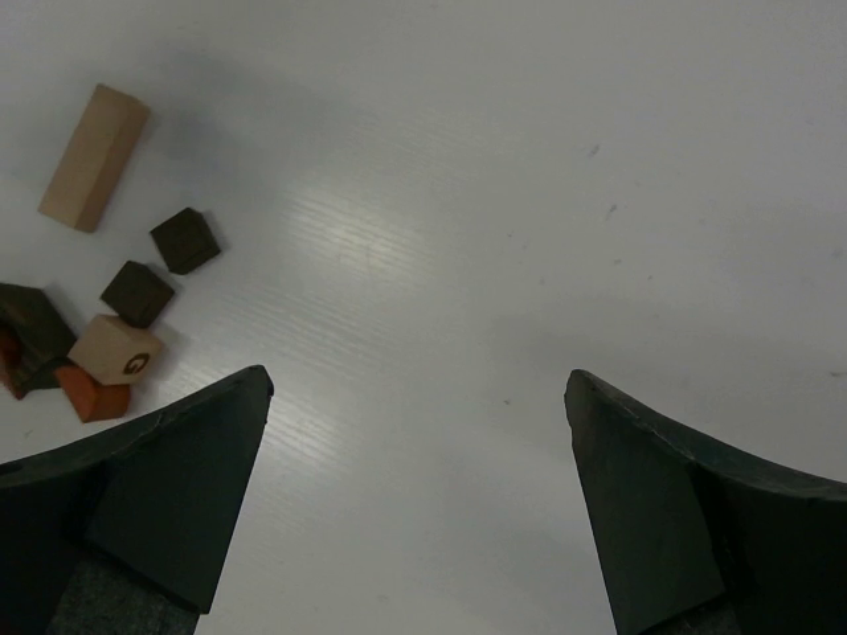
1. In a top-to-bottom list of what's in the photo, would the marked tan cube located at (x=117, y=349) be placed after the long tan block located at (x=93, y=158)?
Yes.
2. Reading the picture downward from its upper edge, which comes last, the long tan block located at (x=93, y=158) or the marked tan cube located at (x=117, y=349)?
The marked tan cube.
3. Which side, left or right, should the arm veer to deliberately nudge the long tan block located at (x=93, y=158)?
Left.
